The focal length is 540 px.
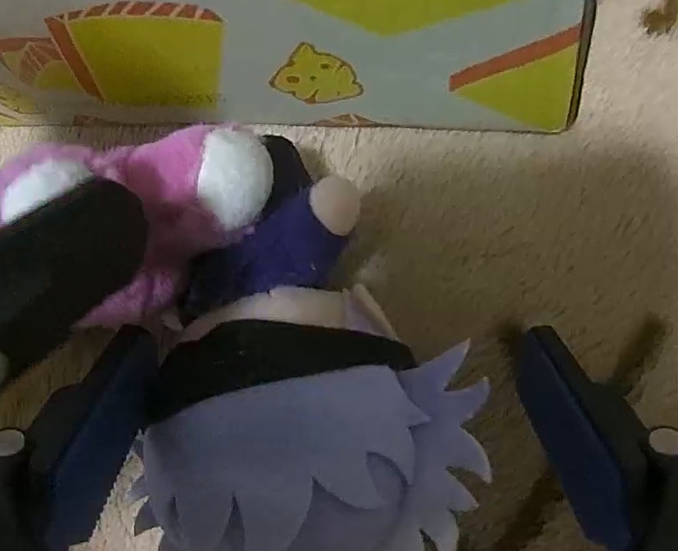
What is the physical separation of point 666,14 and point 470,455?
5.38 inches

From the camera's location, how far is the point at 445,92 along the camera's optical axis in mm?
116

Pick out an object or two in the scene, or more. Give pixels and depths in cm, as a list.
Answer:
- bear (164, 212): 10.7 cm

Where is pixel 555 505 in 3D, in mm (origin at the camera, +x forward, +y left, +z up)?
(112, -50, -56)

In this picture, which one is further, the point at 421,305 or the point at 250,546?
the point at 421,305

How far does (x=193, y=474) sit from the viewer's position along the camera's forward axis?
0.301 feet

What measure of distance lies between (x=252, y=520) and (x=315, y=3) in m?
0.094

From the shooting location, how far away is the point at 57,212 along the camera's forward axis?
2.79 inches

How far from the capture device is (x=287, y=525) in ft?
0.279

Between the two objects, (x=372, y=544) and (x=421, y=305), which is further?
(x=421, y=305)

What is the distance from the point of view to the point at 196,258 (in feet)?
0.388

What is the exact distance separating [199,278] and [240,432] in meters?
0.040

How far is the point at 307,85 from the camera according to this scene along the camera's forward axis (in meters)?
0.125

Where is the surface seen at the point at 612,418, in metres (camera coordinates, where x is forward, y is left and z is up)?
(0.082, -0.047, -0.026)

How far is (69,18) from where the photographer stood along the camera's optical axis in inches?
4.12

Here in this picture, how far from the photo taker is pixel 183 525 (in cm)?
8.9

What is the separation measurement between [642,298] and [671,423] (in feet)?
0.105

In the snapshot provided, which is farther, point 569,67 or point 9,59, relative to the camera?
point 9,59
